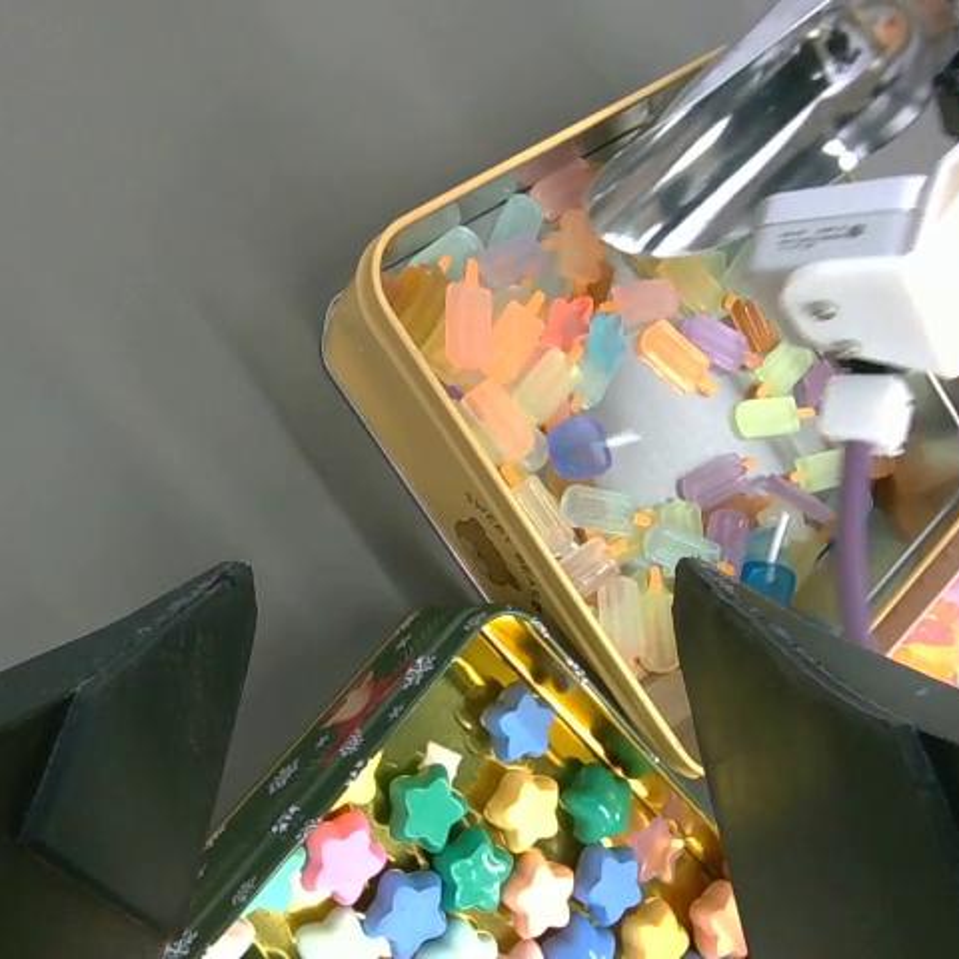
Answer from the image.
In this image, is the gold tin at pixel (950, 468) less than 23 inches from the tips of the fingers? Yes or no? yes
